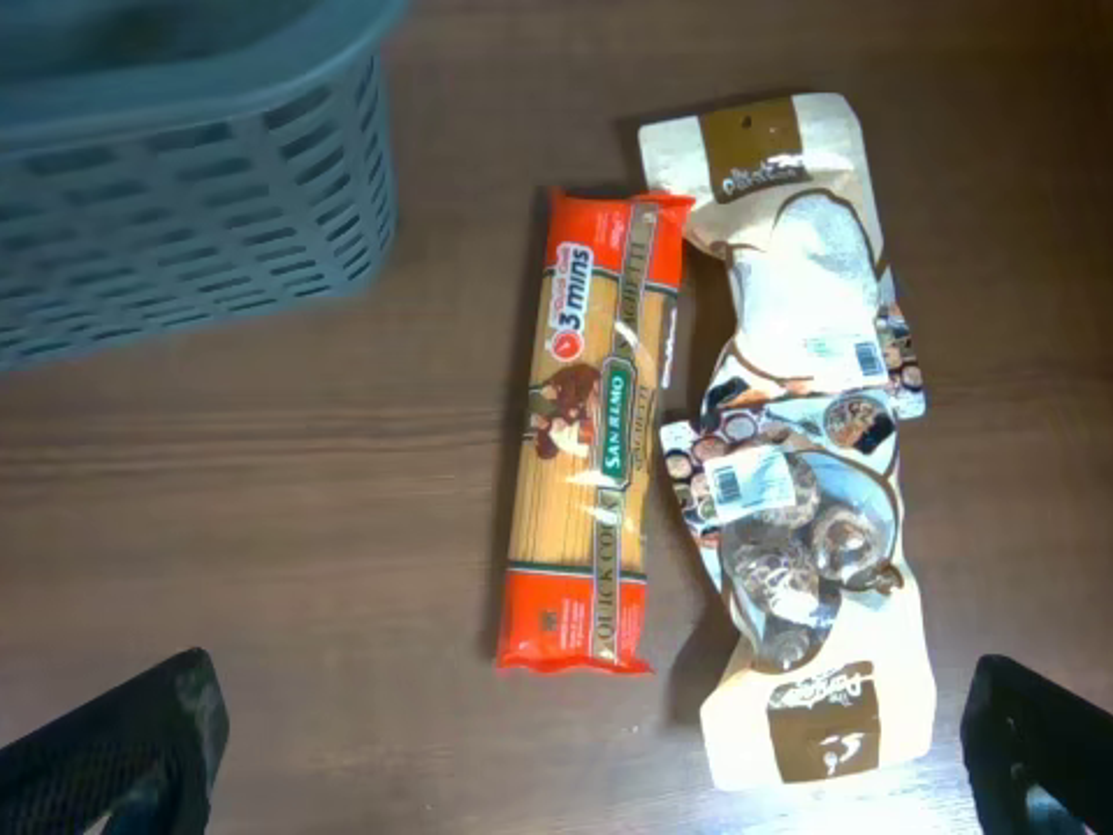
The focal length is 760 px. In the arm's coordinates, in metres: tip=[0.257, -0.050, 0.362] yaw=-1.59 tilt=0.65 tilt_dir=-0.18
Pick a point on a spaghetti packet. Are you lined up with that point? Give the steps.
Spaghetti packet: pixel (592, 418)
Where the gripper would land if lowered vertically: (522, 600)
Gap right in the picture ≈ 0.037 m
Gap up in the picture ≈ 0.106 m
Picture right, in the arm's axes = (cos(yaw), sin(yaw)) = (cos(-1.59), sin(-1.59)) = (-0.019, -1.000)
Picture up, in the arm's axes = (-sin(yaw), cos(yaw)) = (1.000, -0.019)
Move = gap right * picture right + gap up * picture up = 0.037 * (-0.019, -1.000) + 0.106 * (1.000, -0.019) = (0.105, -0.039) m
New position = tip + move = (0.257, -0.050) + (0.105, -0.039) = (0.362, -0.089) m
Distance to move = sqrt(0.105^2 + (-0.039)^2) = 0.112 m
Lined up (within 0.02 m)? 0.112 >= 0.02, so no
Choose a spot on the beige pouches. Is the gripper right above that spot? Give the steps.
Beige pouches: pixel (791, 277)
Where the gripper would land if lowered vertically: (522, 600)
Gap right in the picture ≈ 0.167 m
Gap up in the picture ≈ 0.205 m
Picture right, in the arm's axes = (cos(yaw), sin(yaw)) = (cos(-1.59), sin(-1.59)) = (-0.019, -1.000)
Picture up, in the arm's axes = (-sin(yaw), cos(yaw)) = (1.000, -0.019)
Move = gap right * picture right + gap up * picture up = 0.167 * (-0.019, -1.000) + 0.205 * (1.000, -0.019) = (0.202, -0.171) m
New position = tip + move = (0.257, -0.050) + (0.202, -0.171) = (0.459, -0.221) m
Distance to move = sqrt(0.202^2 + (-0.171)^2) = 0.265 m
Lined up (within 0.02 m)? 0.265 >= 0.02, so no
